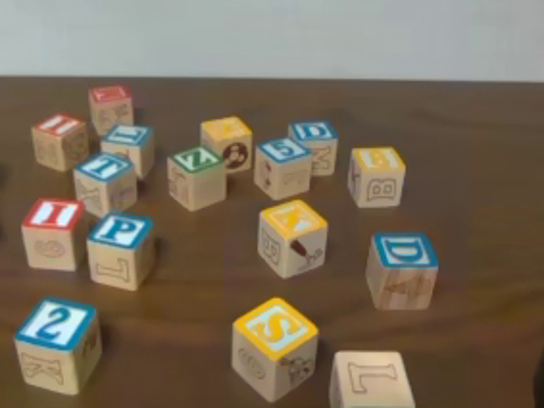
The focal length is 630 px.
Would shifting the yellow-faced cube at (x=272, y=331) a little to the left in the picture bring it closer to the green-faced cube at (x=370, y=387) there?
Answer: No.
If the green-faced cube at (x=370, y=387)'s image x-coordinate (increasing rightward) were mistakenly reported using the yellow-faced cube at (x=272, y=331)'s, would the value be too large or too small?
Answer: Too small.
